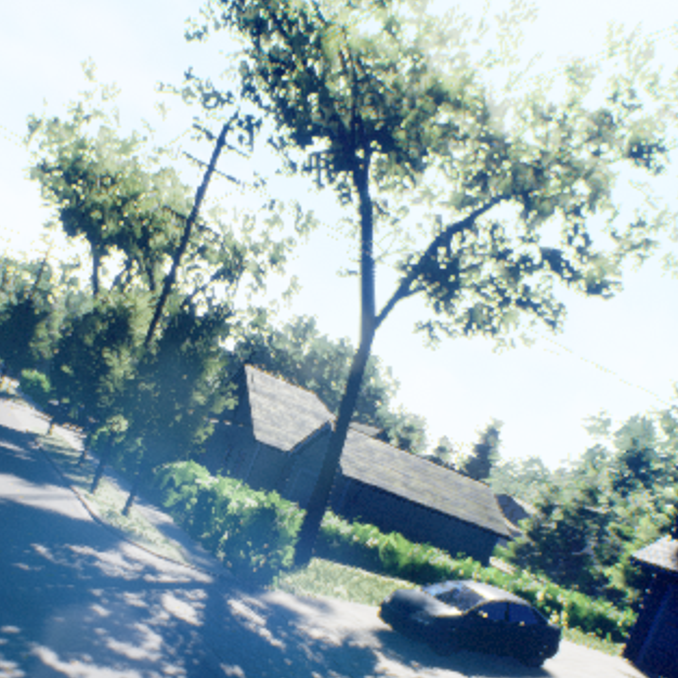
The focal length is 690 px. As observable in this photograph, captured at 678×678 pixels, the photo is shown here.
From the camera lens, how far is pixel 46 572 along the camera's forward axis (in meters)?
11.3

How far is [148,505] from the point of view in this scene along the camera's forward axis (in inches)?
889

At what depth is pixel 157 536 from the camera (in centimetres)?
1800

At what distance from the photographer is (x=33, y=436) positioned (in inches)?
1144

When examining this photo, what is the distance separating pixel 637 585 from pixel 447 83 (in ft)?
150

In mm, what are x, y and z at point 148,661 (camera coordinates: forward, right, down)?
(9133, -2755, 4698)

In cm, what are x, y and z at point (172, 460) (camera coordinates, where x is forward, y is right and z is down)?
(1859, -467, 342)

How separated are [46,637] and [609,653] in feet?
70.9

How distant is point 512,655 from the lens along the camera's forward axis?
56.1 feet

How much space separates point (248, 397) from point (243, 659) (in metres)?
33.1

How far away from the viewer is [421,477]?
36.1 metres

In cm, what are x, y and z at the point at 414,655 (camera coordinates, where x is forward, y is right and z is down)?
(1529, 174, 729)

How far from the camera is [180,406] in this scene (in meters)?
19.7

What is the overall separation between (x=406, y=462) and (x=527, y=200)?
14.9 m

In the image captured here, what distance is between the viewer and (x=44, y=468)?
22.4m

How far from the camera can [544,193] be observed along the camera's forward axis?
29.3 metres
